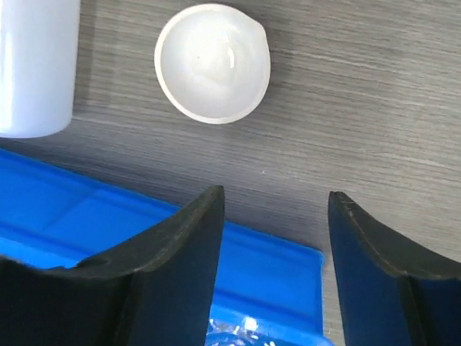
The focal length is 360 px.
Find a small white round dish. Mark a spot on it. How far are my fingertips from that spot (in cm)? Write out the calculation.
Where the fingertips would meet: pixel (274, 199), depth ≈ 14.9 cm
Small white round dish: pixel (211, 53), depth ≈ 20.6 cm
Ahead = object depth − fingertip depth = 20.6 − 14.9 = 5.7 cm
Right of the fingertips ≈ -3.7 cm
Down from the fingertips ≈ -7.6 cm
Straight-line distance = √(ahead² + right² + down²) = √(5.7² + (-3.7)² + (-7.6)²) = 10.2 cm
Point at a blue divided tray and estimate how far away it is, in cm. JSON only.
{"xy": [50, 216], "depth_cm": 20.8}
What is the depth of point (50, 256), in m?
0.177
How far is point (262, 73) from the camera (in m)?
0.201
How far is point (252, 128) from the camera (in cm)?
23.5
